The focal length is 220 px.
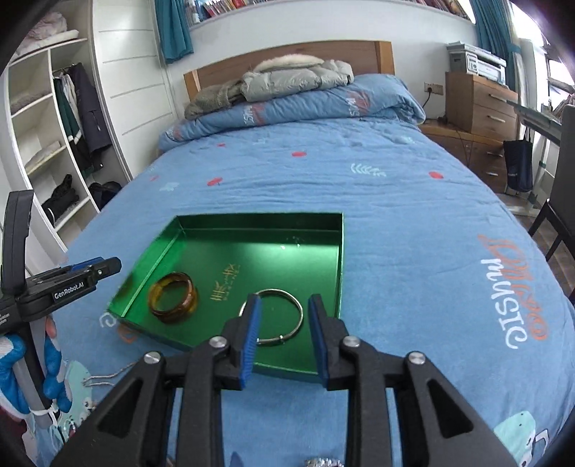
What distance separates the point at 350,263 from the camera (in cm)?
27.6

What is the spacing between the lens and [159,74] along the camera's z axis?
3.987ft

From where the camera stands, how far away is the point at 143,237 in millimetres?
410

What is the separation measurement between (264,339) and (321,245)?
151mm

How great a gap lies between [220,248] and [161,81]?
1897 mm

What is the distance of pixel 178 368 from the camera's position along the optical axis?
6.6cm

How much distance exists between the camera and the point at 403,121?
89.4cm

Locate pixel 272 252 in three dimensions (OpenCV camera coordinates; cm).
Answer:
(-1.7, 1.5, 31.0)

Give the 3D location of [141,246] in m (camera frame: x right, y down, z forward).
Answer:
(-0.296, 0.009, 0.386)

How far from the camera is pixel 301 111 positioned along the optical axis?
970 millimetres

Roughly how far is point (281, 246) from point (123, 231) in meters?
0.44

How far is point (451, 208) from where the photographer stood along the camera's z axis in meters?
0.33

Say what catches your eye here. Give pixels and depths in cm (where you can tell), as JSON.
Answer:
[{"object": "thin silver bangle", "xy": [301, 313]}, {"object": "shallow green tray", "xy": [252, 248], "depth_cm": 32.4}, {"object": "amber bangle", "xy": [174, 298]}, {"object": "thin silver chain", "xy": [104, 377]}]

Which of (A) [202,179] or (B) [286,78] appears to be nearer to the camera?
(A) [202,179]

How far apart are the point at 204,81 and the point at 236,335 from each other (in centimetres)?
186.6

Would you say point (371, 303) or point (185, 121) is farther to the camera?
point (185, 121)

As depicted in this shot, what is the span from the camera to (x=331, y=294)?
9.56 inches

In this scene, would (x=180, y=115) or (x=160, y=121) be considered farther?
(x=180, y=115)
